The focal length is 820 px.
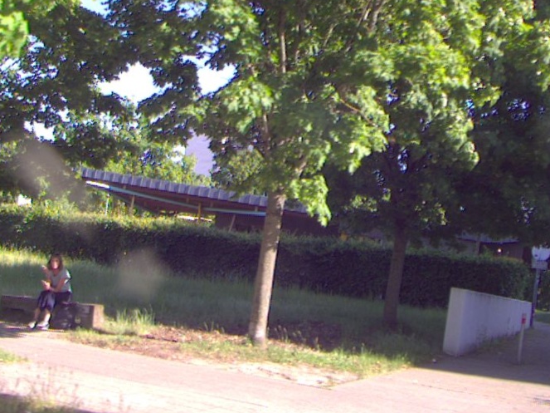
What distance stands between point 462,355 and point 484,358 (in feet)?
1.46

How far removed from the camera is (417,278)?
2713cm

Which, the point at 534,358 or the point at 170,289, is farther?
the point at 170,289

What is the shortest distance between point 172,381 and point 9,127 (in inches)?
304

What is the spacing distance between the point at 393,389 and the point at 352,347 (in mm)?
4957

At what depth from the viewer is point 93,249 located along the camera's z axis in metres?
32.4

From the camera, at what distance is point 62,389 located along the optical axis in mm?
8062

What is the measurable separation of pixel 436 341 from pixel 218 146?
7693 millimetres

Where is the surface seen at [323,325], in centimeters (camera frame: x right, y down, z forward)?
(117, 279, 1989)

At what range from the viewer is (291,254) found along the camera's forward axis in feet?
95.2

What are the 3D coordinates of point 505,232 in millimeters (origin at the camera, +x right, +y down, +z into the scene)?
(5602, 636, 20324)

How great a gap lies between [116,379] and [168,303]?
11.9 meters

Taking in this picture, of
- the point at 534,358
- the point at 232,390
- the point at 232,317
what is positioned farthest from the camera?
the point at 232,317

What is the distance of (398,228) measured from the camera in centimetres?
1958

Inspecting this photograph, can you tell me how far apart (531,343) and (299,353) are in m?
11.8

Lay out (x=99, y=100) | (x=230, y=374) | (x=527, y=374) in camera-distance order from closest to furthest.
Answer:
(x=230, y=374), (x=527, y=374), (x=99, y=100)

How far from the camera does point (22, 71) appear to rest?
52.3ft

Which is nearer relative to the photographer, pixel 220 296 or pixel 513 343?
pixel 513 343

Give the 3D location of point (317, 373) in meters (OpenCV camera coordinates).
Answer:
(0.62, 2.39, 12.10)

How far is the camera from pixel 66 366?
9.68m

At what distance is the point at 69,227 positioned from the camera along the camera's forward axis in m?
32.9

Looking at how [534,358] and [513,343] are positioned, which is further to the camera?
[513,343]

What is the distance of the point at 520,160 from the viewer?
18607 millimetres
